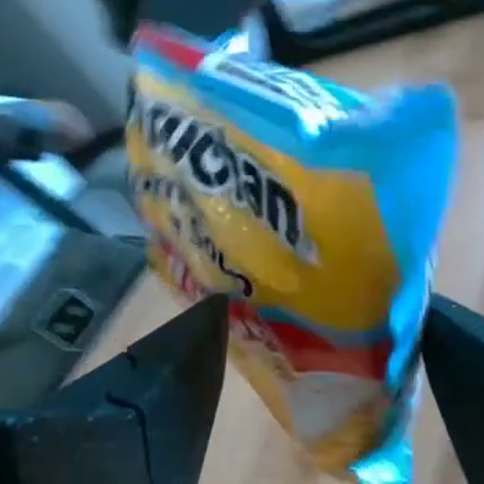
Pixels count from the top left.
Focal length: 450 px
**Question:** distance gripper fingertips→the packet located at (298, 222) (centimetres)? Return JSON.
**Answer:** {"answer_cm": 3.6}

